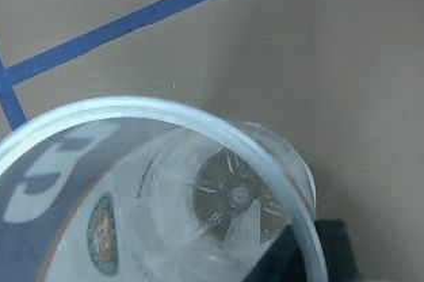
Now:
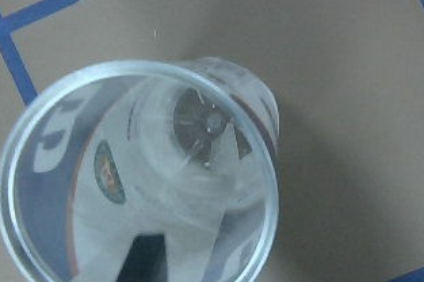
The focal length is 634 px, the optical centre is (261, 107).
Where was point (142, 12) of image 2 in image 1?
[161, 63]
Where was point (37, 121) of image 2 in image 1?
moved
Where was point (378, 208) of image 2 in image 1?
out of view
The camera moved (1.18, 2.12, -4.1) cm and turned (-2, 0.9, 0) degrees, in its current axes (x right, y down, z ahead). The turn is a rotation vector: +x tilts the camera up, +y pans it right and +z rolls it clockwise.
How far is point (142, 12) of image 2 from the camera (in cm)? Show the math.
Same point in image 1: (161, 63)
Lens distortion: small
With the camera's turn undone = (161, 63) rotated by (2, -0.9, 0) degrees = (150, 41)
Disparity in y = 41 − 12 = 29 px
Pixels from centre = 41 − 107 = -66 px
Depth = (focal length × move down − pixels from centre × move ahead) / disparity = (634 × 2.12 − (-66) × (-4.1)) / 29 = (1344.08 − 270.6) / 29 = 1073.48 / 29 = 37.0 cm
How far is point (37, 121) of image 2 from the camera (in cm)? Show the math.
Same point in image 1: it moved, so can't triangulate
Depth by eye ≈ 18.6 cm
